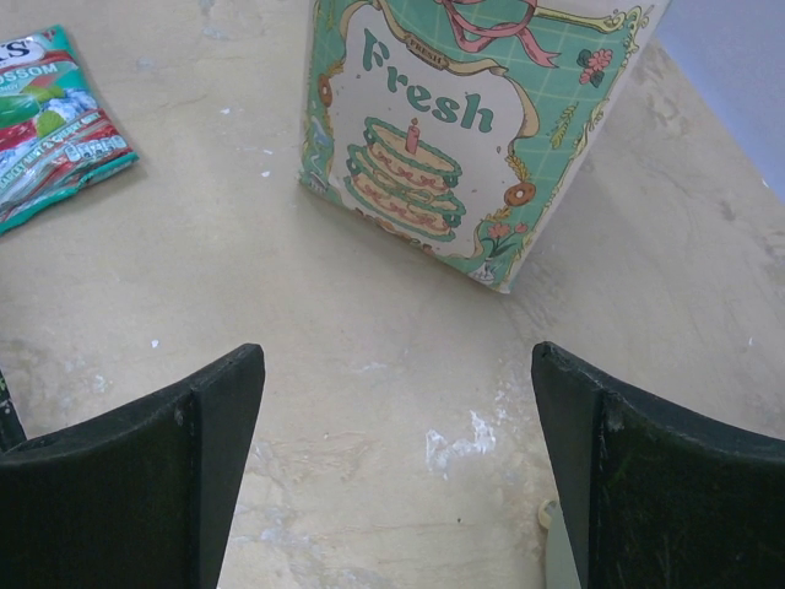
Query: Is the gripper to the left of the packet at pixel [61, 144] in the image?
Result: no
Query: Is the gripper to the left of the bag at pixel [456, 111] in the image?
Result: yes
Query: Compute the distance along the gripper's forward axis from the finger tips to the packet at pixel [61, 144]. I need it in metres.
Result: 0.236
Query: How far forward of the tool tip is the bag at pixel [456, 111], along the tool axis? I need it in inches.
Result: 6.1
